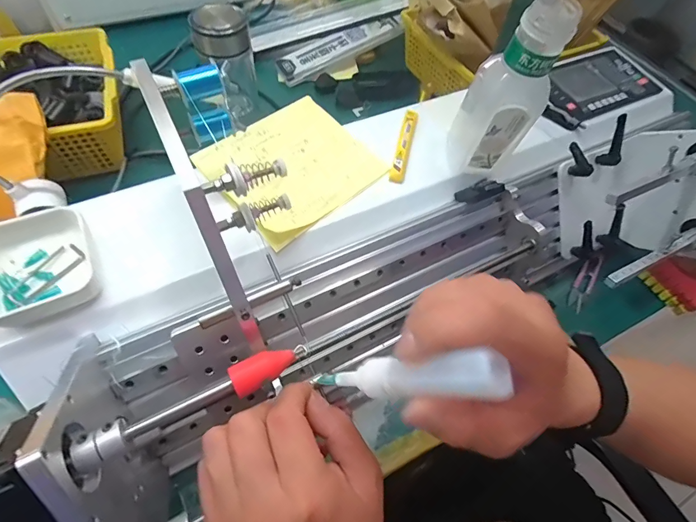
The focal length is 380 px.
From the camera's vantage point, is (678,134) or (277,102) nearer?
(678,134)

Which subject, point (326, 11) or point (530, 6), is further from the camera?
point (326, 11)

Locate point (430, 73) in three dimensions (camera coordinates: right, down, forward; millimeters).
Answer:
(147, -332, 676)

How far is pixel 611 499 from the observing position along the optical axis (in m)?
0.56

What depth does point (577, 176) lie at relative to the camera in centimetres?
43.2

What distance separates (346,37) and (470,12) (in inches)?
9.00

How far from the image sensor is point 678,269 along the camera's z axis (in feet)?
1.62

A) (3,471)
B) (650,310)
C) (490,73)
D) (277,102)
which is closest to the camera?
(3,471)

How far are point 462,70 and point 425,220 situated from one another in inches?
13.18

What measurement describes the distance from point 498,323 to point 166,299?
0.868 ft

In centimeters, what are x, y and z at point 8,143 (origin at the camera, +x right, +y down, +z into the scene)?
(-36.7, -12.7, 41.3)

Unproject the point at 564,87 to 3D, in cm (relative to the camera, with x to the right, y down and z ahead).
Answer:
(27.6, -22.2, 48.7)

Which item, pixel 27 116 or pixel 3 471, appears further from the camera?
pixel 27 116

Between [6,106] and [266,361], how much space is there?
1.377 ft

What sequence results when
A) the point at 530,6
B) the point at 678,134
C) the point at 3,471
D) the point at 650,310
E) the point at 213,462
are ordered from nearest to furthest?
1. the point at 3,471
2. the point at 213,462
3. the point at 530,6
4. the point at 678,134
5. the point at 650,310

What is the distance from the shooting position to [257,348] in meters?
0.27

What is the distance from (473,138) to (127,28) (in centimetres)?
72.5

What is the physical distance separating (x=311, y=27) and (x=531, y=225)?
0.56 m

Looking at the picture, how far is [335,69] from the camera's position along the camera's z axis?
0.68m

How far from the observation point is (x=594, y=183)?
447 mm

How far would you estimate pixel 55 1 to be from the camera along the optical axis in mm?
665

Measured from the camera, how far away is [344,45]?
68.1 cm

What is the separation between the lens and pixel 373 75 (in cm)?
68.0
